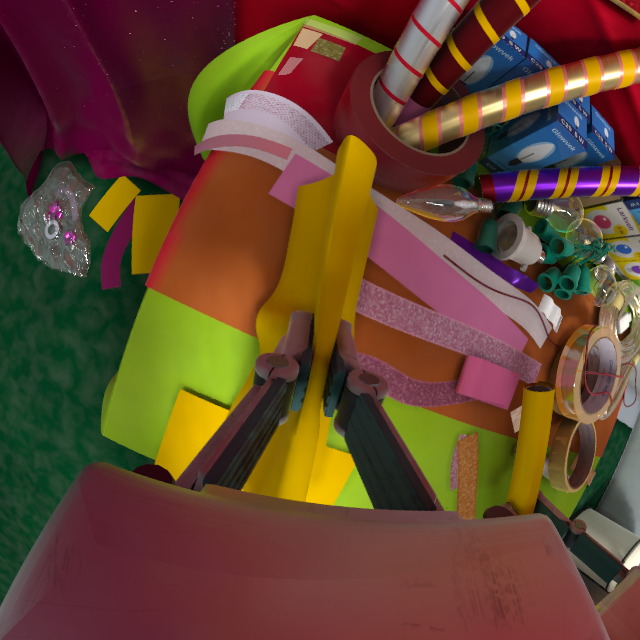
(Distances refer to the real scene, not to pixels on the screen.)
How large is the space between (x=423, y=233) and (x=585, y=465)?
0.339 meters

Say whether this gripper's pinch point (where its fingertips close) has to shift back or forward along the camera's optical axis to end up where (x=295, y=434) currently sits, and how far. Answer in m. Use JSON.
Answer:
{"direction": "back", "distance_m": 0.029}

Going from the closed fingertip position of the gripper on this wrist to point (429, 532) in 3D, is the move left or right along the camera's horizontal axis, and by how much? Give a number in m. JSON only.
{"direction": "right", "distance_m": 0.020}

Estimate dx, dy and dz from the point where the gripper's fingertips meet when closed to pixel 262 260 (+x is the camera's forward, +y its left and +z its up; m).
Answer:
(0.049, 0.038, 0.055)

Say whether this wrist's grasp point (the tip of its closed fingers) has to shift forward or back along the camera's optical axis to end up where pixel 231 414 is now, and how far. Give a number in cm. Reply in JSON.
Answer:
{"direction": "back", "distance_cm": 7.1}

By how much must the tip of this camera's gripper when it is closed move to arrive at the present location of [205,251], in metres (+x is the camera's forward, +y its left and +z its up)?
(0.041, 0.077, 0.061)

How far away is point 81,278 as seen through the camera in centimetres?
57.2

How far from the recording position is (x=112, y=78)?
28.8 centimetres

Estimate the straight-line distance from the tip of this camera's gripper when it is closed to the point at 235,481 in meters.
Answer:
0.098

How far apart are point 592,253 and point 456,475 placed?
0.251 m

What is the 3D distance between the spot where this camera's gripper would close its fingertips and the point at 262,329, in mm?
53

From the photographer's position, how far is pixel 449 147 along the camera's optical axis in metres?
0.222

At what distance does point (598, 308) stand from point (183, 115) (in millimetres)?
654

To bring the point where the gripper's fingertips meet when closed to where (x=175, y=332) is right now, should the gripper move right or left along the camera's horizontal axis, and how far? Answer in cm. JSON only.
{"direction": "left", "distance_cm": 9.9}

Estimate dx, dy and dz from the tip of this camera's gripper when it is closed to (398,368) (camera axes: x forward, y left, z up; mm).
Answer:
(74, -61, -23)

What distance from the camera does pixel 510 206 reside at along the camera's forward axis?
0.240 meters

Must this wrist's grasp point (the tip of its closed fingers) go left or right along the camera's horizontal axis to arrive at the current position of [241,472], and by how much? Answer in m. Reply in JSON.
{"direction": "left", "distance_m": 0.022}

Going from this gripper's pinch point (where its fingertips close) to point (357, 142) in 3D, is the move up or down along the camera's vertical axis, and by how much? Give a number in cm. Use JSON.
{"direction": "up", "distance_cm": 9.6}

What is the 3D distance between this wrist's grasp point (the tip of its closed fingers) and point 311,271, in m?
0.053

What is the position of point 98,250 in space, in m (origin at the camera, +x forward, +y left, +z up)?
(0.577, 0.465, 0.146)
